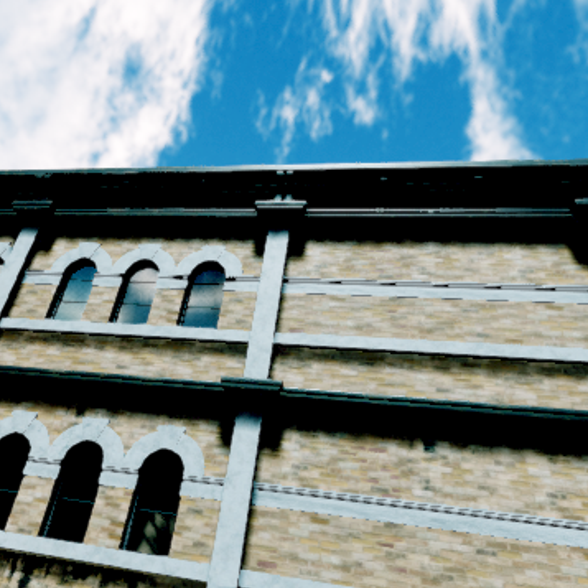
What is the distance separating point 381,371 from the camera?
630cm

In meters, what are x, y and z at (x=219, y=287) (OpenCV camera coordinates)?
(-1.07, -0.08, 7.41)

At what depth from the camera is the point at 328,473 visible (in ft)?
18.3

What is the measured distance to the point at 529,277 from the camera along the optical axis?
697 centimetres

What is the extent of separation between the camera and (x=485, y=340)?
6.47m

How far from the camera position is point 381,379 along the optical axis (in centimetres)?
623

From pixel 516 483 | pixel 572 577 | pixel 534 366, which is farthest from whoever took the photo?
pixel 534 366

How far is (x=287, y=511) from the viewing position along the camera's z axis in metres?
5.36

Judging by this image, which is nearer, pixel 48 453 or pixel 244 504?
pixel 244 504

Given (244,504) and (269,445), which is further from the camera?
(269,445)

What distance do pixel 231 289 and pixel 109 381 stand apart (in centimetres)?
204

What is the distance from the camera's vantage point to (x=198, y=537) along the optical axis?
206 inches

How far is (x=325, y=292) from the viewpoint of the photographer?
7.01 meters

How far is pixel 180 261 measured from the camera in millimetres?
7525

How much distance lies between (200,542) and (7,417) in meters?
3.00

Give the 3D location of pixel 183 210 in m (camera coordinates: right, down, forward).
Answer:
(-1.66, -1.23, 7.84)

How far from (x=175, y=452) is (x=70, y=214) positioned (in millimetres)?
4334

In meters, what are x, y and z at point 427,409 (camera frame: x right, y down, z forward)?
(1.40, 1.26, 5.80)

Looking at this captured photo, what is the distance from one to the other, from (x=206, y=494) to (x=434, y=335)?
129 inches

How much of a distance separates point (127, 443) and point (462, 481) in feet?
12.1

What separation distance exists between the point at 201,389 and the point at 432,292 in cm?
312

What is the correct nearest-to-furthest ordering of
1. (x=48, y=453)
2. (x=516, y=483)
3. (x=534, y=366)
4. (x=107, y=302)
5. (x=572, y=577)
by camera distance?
(x=572, y=577) → (x=516, y=483) → (x=48, y=453) → (x=534, y=366) → (x=107, y=302)

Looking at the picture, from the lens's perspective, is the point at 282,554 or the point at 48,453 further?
the point at 48,453
